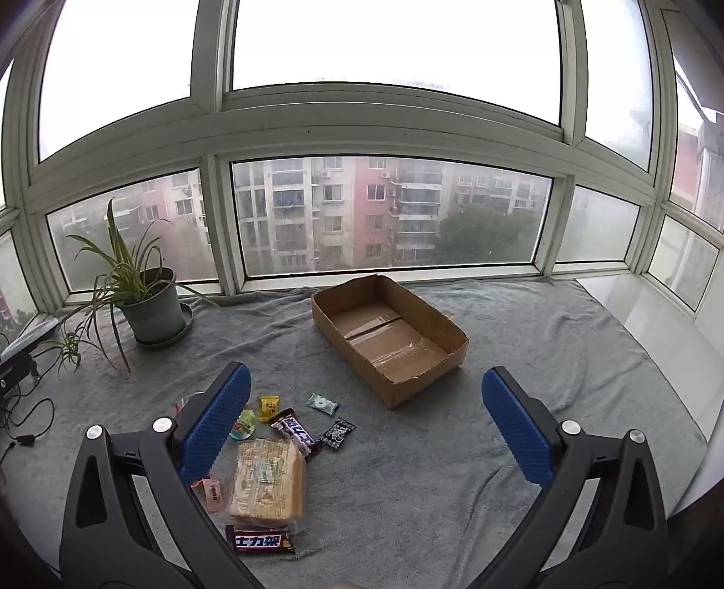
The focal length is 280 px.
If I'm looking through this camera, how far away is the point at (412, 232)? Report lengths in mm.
655 mm
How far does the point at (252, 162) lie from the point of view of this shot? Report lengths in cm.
50.2 cm
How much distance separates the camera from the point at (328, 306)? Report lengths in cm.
55.2 cm
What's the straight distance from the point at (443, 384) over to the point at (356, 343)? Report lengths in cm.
17.0 cm
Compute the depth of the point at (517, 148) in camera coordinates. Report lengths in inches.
19.6 in
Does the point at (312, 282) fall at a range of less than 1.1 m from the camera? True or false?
true
